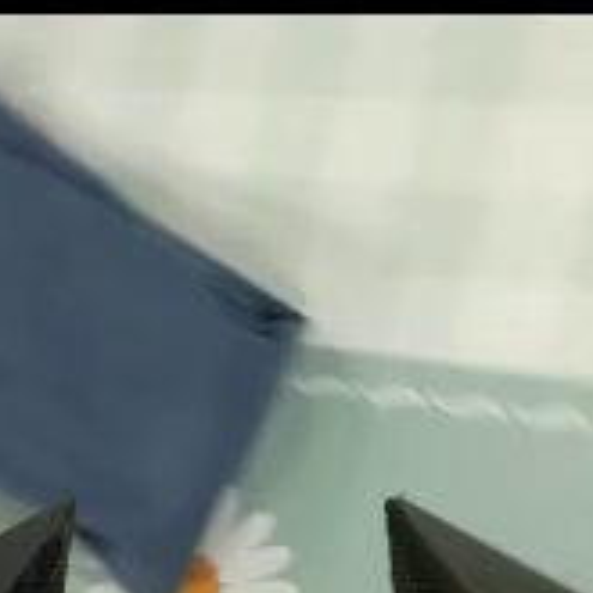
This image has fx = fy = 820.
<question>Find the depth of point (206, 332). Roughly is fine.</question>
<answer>40 centimeters</answer>
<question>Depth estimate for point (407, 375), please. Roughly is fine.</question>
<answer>38 centimeters</answer>
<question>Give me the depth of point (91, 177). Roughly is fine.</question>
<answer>43 centimeters</answer>
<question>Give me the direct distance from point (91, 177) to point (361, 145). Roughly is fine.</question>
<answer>14 centimeters</answer>
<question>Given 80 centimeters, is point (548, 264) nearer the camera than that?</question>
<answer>Yes</answer>
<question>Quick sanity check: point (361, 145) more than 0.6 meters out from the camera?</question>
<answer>No</answer>
